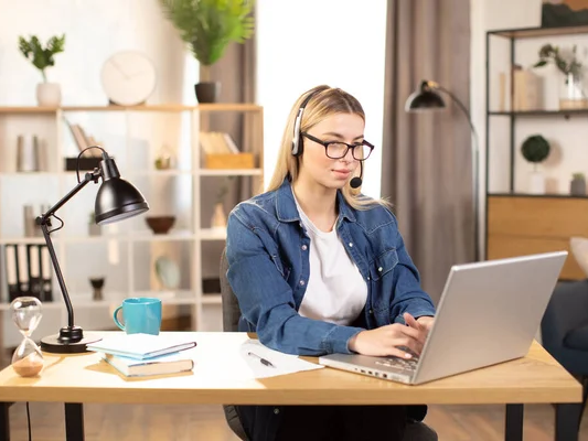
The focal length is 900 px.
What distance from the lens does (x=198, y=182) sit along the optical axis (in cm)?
485

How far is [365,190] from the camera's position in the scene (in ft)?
17.2

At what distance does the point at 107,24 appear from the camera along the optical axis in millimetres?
5234

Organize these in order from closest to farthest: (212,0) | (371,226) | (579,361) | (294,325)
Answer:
(294,325) → (371,226) → (579,361) → (212,0)

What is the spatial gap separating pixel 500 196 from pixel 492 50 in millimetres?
928

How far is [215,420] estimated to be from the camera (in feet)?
12.1

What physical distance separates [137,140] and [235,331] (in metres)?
3.29

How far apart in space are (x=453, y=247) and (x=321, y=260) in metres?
3.19

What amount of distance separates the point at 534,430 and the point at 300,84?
2534 millimetres

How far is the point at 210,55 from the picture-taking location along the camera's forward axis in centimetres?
481

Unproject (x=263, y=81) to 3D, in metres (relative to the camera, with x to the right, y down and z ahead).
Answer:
(-0.18, -0.82, 5.30)

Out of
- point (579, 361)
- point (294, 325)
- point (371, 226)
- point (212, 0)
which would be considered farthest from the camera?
point (212, 0)

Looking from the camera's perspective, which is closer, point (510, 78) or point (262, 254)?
point (262, 254)

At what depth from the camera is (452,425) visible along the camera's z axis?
3.59 meters

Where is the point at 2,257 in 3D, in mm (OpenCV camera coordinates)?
(-1572, 200, 4892)

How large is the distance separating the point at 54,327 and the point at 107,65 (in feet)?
5.06

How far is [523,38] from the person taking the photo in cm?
506

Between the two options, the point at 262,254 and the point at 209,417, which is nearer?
the point at 262,254

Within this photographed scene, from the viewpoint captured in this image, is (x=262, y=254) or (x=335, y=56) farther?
(x=335, y=56)

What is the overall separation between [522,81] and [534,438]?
2.17 meters

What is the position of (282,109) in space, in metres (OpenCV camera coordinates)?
(-0.06, -0.65, 5.26)

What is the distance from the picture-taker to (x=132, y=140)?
5334mm

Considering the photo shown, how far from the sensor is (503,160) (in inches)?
206
